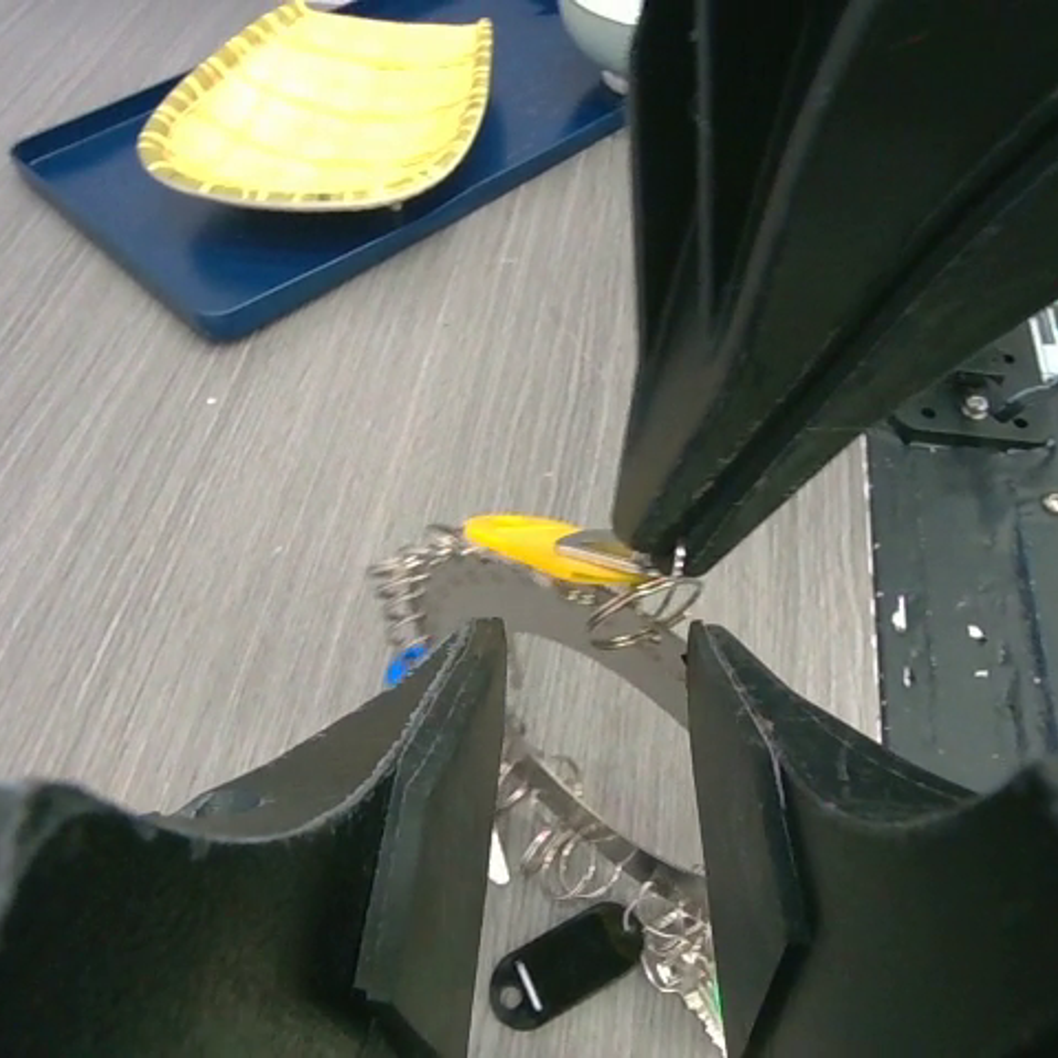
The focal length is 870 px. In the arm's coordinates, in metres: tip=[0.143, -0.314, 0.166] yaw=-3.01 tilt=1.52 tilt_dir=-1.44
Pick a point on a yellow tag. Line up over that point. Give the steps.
Yellow tag: at (521, 538)
Where the gripper would land: (604, 877)
Error right in the picture ~ -0.013 m
Error up in the picture ~ 0.016 m
Picture right, in the arm's axes = (cos(yaw), sin(yaw)) = (cos(-3.01), sin(-3.01)) = (-0.991, -0.131)
Picture up, in the arm's axes = (-sin(yaw), cos(yaw)) = (0.131, -0.991)
Move = error right * picture right + error up * picture up = -0.013 * (-0.991, -0.131) + 0.016 * (0.131, -0.991) = (0.015, -0.014) m
Goal = tip + move = (0.143, -0.314) + (0.015, -0.014) = (0.158, -0.328) m
Distance to move = sqrt(0.015**2 + (-0.014)**2) = 0.021 m
Lined up to begin with (within 0.02 m)? 0.021 >= 0.02, so no
